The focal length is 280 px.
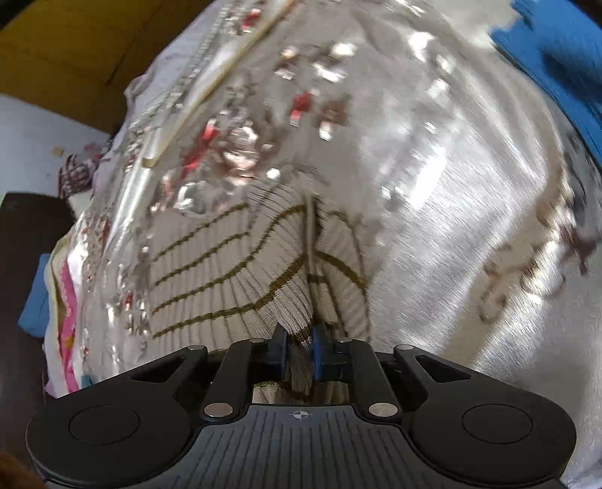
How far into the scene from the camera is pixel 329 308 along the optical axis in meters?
0.153

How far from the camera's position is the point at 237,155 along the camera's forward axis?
0.275 meters

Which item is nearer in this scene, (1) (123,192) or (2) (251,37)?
(2) (251,37)

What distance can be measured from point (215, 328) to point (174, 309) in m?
0.053

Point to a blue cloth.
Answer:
(560, 56)

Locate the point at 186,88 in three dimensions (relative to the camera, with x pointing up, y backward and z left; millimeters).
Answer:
(361, -472, 244)

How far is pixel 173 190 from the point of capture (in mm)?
357

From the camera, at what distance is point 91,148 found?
1.303m

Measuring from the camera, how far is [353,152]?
0.596 feet

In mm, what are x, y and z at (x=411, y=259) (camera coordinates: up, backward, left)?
(0, -144, -59)

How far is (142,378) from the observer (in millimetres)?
67

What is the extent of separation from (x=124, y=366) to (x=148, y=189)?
0.319 metres

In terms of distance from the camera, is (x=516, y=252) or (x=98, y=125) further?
(x=98, y=125)

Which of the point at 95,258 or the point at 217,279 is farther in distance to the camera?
the point at 95,258

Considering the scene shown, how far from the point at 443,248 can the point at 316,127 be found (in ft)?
0.464

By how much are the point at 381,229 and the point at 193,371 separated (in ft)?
0.418

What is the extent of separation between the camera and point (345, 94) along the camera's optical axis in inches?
7.55

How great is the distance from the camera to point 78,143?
4.895 ft
